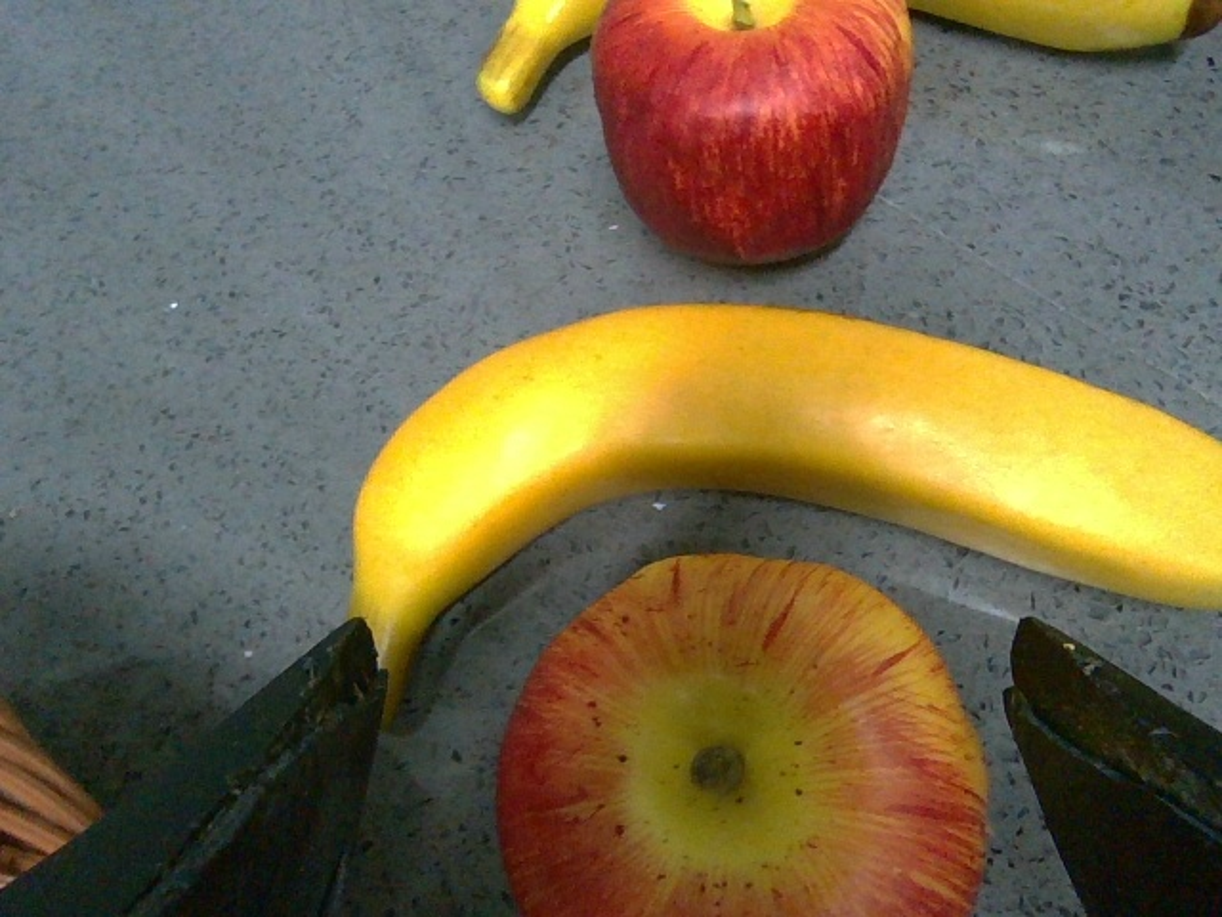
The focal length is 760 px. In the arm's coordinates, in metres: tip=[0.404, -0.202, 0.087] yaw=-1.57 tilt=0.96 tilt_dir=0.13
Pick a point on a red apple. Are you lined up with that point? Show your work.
Red apple: pixel (741, 765)
Going straight down, the gripper lands at: (679, 635)
Offset right in the image ≈ 0.008 m
Offset up in the image ≈ -0.017 m
Image right, in the arm's axes = (cos(yaw), sin(yaw)) = (cos(-1.57), sin(-1.57)) = (0.001, -1.000)
Image up, in the arm's axes = (-sin(yaw), cos(yaw)) = (1.000, 0.001)
Move = offset right · image right + offset up · image up = 0.008 · (0.001, -1.000) + (-0.017) · (1.000, 0.001) = (-0.017, -0.008) m
New position = tip + move = (0.404, -0.202) + (-0.017, -0.008) = (0.387, -0.210) m
Distance to move = √((-0.017)² + (-0.008)²) = 0.019 m
Lined up (within 0.02 m)? 0.019 < 0.02, so yes
